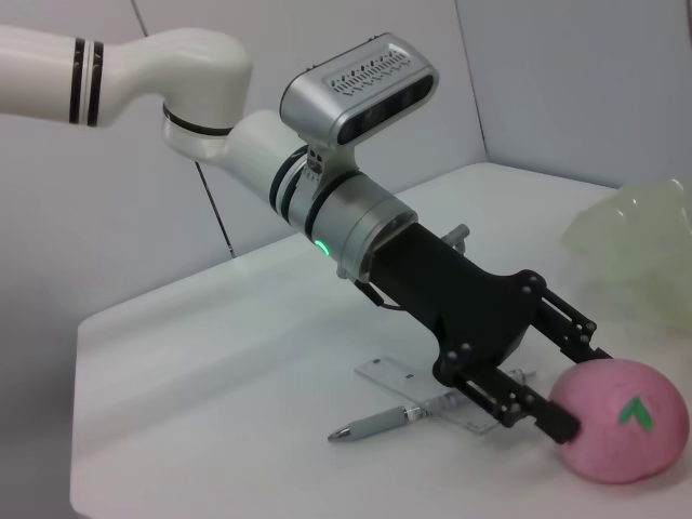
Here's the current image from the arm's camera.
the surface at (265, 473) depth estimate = 43.9 centimeters
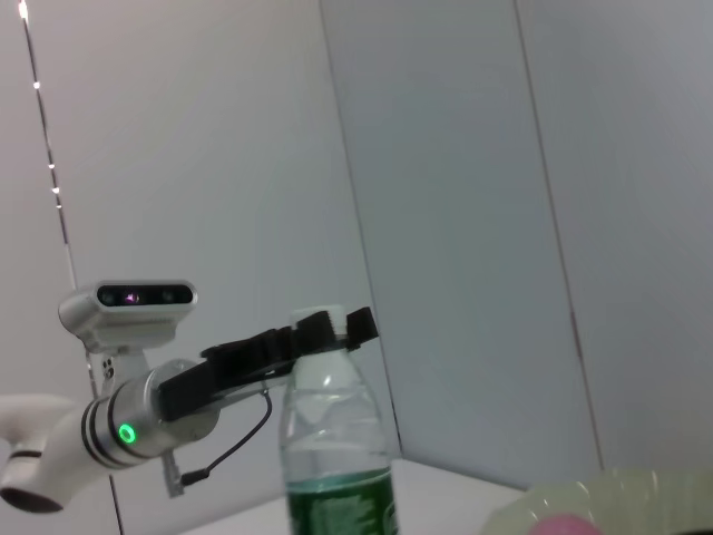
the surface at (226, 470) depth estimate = 88.8 centimeters
